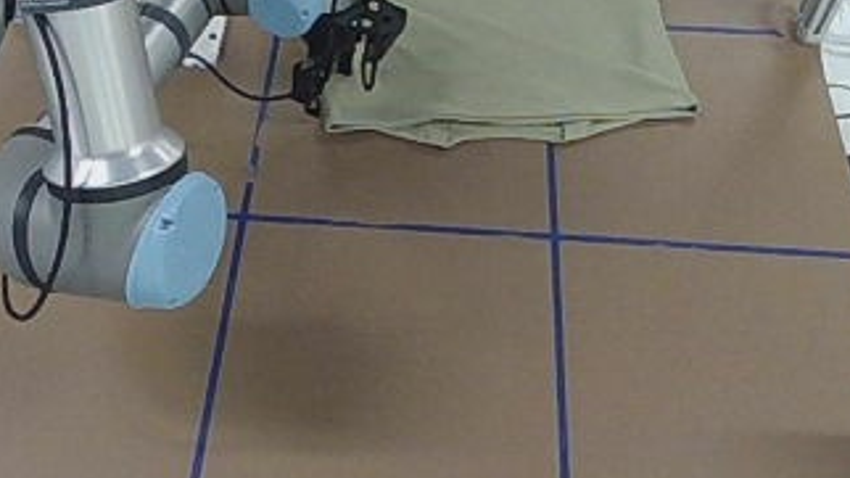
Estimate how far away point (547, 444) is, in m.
1.073
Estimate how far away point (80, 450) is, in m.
1.069
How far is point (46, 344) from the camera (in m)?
1.150
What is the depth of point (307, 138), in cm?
133.6
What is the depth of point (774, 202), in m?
1.270
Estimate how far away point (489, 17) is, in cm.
145.6
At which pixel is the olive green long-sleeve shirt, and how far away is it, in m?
(487, 48), 1.425 m
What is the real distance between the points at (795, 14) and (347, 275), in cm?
78.9
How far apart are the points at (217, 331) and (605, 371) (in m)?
0.456
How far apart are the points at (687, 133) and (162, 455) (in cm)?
81.6
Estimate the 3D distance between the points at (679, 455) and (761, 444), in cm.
9.4
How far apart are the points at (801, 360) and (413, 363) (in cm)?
45.1
